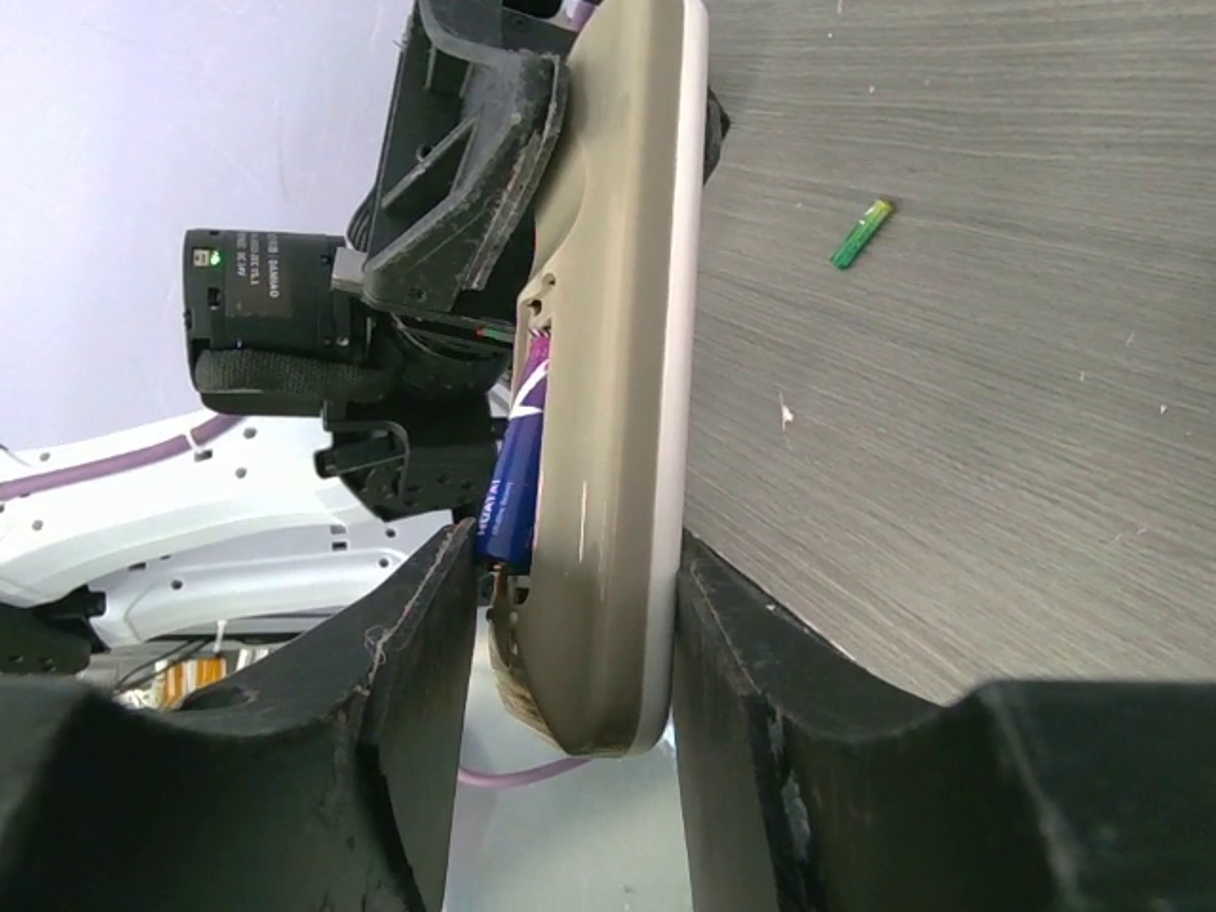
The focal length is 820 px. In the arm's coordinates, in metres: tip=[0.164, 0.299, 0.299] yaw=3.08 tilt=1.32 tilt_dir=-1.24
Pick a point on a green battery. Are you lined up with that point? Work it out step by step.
Green battery: at (882, 208)
Where the gripper would land if lowered vertically: (1208, 601)
Offset right in the image ≈ -0.113 m
Offset up in the image ≈ 0.209 m
Image right, in the arm's axes = (cos(yaw), sin(yaw)) = (cos(3.08), sin(3.08)) = (-0.998, 0.062)
Image up, in the arm's axes = (-sin(yaw), cos(yaw)) = (-0.062, -0.998)
Move = offset right × image right + offset up × image up = -0.113 × (-0.998, 0.062) + 0.209 × (-0.062, -0.998) = (0.100, -0.216) m
Goal = tip + move = (0.164, 0.299) + (0.100, -0.216) = (0.264, 0.083) m
Length of the move = √(0.100² + (-0.216)²) = 0.238 m
Lined up (within 0.02 m)? 0.238 ≥ 0.02, so no
